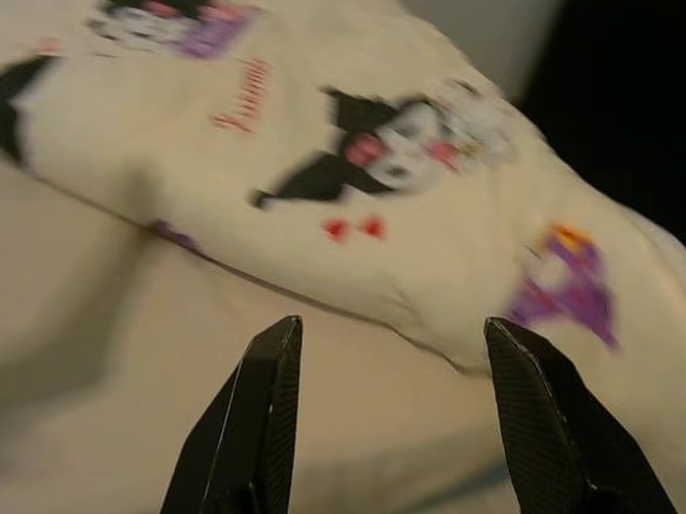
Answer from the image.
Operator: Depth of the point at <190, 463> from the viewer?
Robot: The camera is 7.1 cm from the point at <190, 463>.
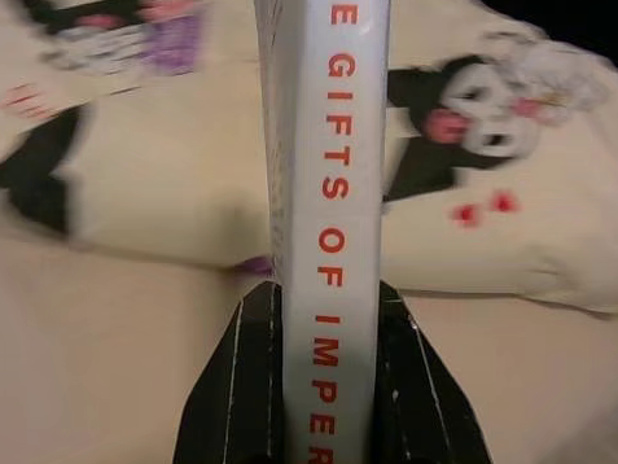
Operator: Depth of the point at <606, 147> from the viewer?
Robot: The camera is 46.8 cm from the point at <606, 147>.
